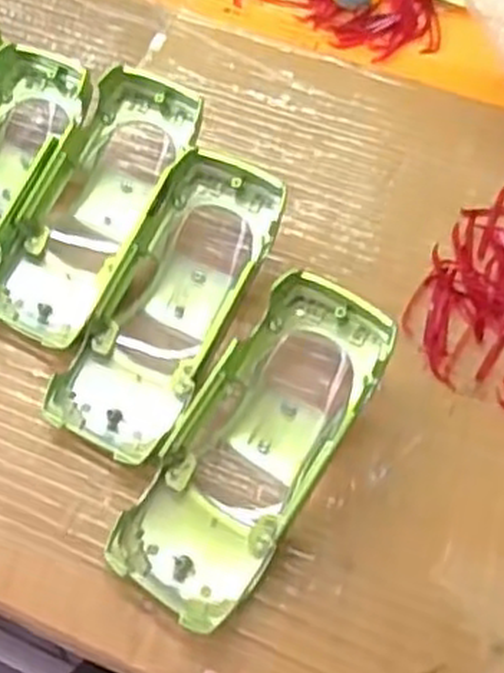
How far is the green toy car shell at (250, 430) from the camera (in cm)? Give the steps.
Endpoints: (351, 293), (157, 601)
Actual span ~ 14.1 cm
Span in pixels = sqrt((351 - 157)**2 + (601 - 293)**2) = 364 px
Focal length ~ 810 px
Depth = focal length * actual span / span in pixels = 810 * 14.1 / 364 = 31.4 cm
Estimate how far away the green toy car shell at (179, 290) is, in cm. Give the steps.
Endpoints: (252, 166), (90, 444)
Actual span ~ 13.9 cm
Span in pixels = sqrt((252 - 90)**2 + (444 - 166)**2) = 322 px
Depth = focal length * actual span / span in pixels = 810 * 13.9 / 322 = 35.0 cm
